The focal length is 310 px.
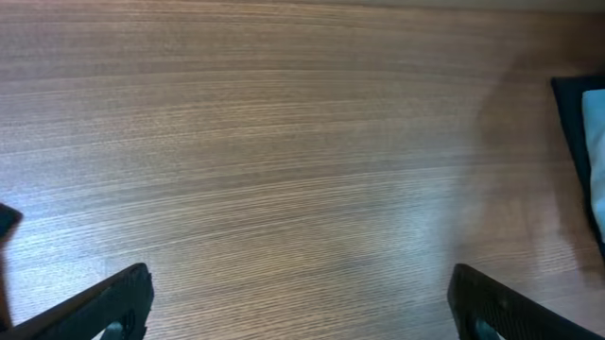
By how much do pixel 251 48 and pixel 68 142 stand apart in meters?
0.216

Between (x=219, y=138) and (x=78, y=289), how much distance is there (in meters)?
0.187

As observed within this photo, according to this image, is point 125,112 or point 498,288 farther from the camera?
point 125,112

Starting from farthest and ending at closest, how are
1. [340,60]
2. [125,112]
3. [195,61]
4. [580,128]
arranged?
[580,128], [340,60], [195,61], [125,112]

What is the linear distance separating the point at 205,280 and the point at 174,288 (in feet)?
0.094

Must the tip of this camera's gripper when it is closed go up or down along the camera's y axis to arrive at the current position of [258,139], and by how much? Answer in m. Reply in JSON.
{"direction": "up", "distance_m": 0.068}

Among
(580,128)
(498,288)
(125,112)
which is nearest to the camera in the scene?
(498,288)

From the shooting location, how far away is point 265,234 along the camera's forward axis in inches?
12.39

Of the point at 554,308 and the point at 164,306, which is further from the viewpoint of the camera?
the point at 554,308

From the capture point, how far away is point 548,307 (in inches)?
14.35

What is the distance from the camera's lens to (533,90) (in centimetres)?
44.7

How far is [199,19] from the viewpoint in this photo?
35.9 centimetres

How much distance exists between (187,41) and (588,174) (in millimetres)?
550

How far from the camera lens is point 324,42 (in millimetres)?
388

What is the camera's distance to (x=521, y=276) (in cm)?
36.7

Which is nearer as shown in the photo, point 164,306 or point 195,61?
point 164,306

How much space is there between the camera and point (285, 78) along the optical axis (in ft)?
1.193

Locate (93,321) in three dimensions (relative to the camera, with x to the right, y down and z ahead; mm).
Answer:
(-48, 35, 69)

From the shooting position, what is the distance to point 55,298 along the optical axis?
0.263 meters

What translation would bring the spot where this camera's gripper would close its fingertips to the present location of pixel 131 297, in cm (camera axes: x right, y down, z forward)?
(-4.7, 0.1, -1.1)

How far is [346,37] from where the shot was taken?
39.7 cm

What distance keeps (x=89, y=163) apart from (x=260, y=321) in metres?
0.225

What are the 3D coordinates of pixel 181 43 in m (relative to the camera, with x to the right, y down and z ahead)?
(-0.139, -0.144, 0.346)

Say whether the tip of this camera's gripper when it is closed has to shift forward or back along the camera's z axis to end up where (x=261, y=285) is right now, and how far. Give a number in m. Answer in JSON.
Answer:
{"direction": "forward", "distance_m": 0.206}

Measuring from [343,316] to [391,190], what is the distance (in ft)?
0.485

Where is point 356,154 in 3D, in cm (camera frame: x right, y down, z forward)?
(6.3, -1.9, 35.9)

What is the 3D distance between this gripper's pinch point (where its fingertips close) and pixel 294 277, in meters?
0.228
